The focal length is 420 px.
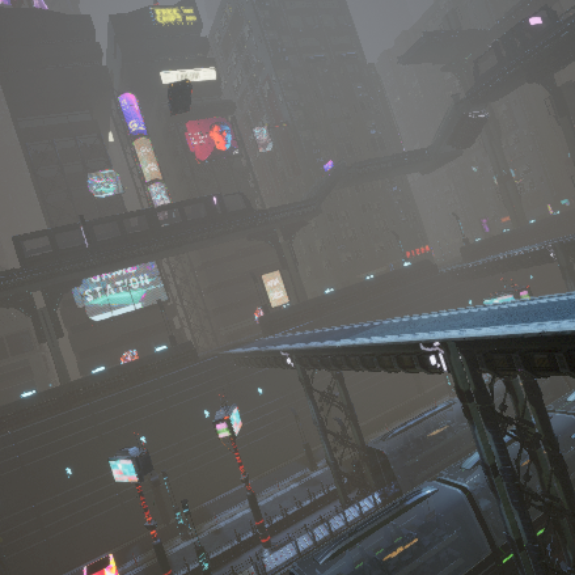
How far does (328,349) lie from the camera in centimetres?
2332

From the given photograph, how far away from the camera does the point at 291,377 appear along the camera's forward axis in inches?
1665

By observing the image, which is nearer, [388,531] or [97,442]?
[388,531]

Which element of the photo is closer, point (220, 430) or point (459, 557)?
point (459, 557)

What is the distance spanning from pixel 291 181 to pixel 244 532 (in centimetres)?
4730

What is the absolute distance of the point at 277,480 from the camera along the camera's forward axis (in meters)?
36.8

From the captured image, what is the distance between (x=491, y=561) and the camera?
18.1 meters

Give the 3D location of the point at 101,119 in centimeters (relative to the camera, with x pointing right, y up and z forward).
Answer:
(-2568, 2292, 5617)

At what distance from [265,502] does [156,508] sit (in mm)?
9781

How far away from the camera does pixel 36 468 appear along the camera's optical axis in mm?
31136

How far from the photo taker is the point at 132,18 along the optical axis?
52.4 m

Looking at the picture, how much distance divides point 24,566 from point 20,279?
22569mm

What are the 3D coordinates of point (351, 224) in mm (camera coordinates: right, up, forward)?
(9043, 9077, 62601)

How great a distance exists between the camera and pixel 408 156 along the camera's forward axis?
178 feet

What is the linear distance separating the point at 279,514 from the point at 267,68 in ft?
185

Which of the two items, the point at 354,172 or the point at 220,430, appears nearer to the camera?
the point at 220,430

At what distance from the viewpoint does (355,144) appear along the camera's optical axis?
65367mm

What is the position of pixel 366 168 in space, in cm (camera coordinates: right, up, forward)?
(910, 1414, 5157)

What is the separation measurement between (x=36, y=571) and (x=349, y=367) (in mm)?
29897

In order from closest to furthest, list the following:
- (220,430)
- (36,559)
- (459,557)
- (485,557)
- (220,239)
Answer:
1. (485,557)
2. (459,557)
3. (220,430)
4. (36,559)
5. (220,239)

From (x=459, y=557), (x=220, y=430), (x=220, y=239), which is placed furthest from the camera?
(x=220, y=239)

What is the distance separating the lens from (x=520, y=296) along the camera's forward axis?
39.1 meters

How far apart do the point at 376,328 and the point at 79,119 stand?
4527 centimetres
